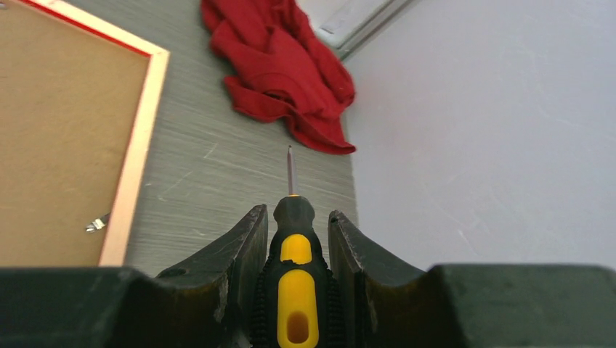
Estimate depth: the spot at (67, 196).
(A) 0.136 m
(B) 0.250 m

B

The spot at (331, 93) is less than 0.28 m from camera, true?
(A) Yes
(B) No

B

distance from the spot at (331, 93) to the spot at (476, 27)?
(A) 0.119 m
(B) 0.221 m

B

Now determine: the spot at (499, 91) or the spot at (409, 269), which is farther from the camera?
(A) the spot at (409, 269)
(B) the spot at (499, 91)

B

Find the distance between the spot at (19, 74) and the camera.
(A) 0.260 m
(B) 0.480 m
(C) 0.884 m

A

